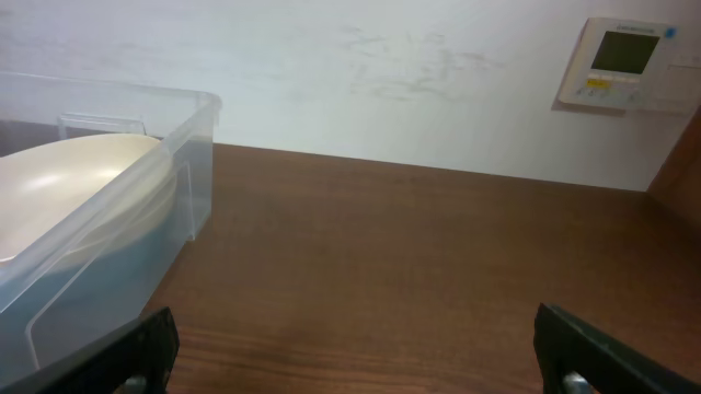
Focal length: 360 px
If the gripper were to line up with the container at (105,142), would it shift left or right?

Left

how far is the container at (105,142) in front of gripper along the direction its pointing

29.8 centimeters

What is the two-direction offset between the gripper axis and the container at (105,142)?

Left: 26.4 centimeters, down: 3.5 centimeters

